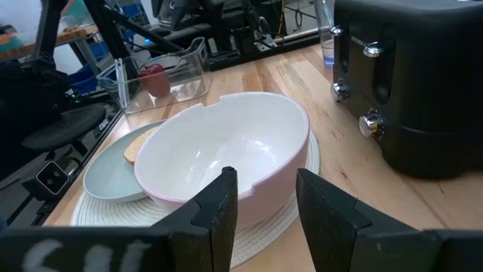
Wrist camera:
**Question:** State the lateral offset of the bowl at column 226, row 154 with respect to the gripper tips. (in centimetres) Roughly is fine. Leave out the unit. Positive means right.
**Answer:** -3

**Question:** How far forward must the end effector still travel before its fingertips come level with the bowl at column 226, row 154? (in centimetres) Roughly is fine. Leave out the unit.
**Answer:** 22

